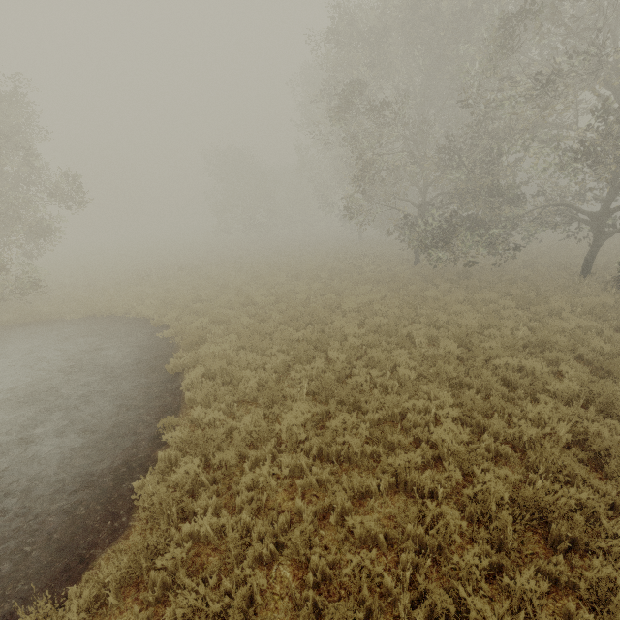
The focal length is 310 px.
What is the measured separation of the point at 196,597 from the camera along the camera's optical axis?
335 cm

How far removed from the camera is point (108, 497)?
5.25m

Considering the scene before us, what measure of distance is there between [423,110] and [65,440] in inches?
896

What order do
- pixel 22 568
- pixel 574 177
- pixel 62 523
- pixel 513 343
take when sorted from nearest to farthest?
pixel 22 568
pixel 62 523
pixel 513 343
pixel 574 177

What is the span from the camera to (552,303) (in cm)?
1165

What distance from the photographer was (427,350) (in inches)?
377

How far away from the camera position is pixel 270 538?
4.16 meters

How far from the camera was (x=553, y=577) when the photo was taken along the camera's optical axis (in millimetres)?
3719

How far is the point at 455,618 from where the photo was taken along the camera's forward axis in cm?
347

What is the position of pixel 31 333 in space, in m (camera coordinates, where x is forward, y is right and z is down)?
(13.27, -11.93, 1.02)

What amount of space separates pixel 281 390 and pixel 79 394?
5.74m

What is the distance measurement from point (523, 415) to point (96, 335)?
47.9 ft

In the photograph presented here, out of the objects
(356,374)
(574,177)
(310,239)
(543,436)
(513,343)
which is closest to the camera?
(543,436)

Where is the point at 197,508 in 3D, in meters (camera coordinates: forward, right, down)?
(4.61, -1.68, 2.94)

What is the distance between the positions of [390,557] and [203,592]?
7.84 feet

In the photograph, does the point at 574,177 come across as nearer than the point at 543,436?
No

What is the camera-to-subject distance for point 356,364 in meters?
8.58

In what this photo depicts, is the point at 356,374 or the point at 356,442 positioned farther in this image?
the point at 356,374

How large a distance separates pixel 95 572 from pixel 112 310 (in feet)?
44.5

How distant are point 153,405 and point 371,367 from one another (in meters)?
5.78

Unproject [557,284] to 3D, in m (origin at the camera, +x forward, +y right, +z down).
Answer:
(14.62, 11.67, -1.21)

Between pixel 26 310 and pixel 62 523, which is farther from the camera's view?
pixel 26 310

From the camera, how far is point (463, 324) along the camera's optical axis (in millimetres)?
10445
